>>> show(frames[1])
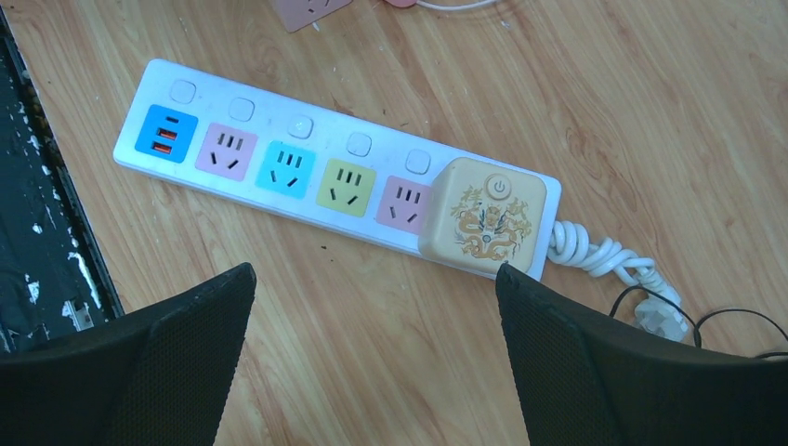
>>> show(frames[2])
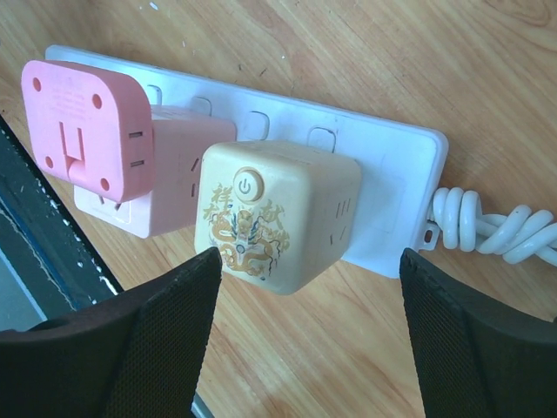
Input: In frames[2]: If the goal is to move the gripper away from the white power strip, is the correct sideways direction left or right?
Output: left
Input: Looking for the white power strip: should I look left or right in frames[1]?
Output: left
